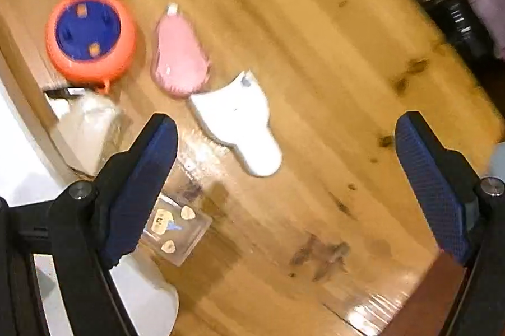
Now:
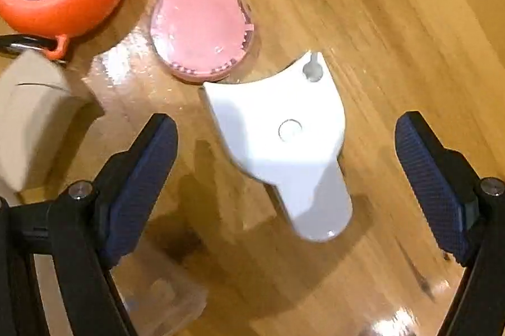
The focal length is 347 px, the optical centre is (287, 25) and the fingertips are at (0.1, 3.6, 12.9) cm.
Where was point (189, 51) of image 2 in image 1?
[179, 80]
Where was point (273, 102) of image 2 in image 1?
[228, 101]
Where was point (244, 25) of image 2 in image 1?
[205, 62]
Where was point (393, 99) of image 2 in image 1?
[295, 92]
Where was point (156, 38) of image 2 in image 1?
[158, 75]
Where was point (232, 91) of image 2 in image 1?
[204, 97]
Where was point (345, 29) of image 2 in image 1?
[261, 56]
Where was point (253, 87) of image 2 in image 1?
[215, 94]
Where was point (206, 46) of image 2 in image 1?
[188, 76]
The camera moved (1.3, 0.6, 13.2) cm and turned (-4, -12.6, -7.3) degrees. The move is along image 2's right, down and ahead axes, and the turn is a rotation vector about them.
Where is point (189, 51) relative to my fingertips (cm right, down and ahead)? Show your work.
Match in image 1: (179, 80)
Lens distortion: too large to triangulate
Depth by eye ≈ 14.4 cm
Right of the camera = (x − centre x) × depth / focal length = (189 − 287) × 14.4 / 347 = -4.1 cm
Down from the camera = (y − centre y) × depth / focal length = (51 − 25) × 14.4 / 347 = 1.1 cm
From the fingertips = (right, down, depth) − fingertips = (-4.1, 1.1, 14.4) − (0.1, 3.6, 12.9) = (-4.2, -2.5, 1.5) cm
Between the fingers? no
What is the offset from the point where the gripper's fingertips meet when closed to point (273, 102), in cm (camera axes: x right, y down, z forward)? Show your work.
Match in image 1: (228, 101)
Lens distortion: too large to triangulate
Depth by eye ≈ 14.1 cm
Right of the camera = (x − centre x) × depth / focal length = (273 − 287) × 14.1 / 347 = -0.6 cm
Down from the camera = (y − centre y) × depth / focal length = (102 − 25) × 14.1 / 347 = 3.1 cm
From the fingertips = (right, down, depth) − fingertips = (-0.6, 3.1, 14.1) − (0.1, 3.6, 12.9) = (-0.7, -0.5, 1.2) cm
Between the fingers? maybe
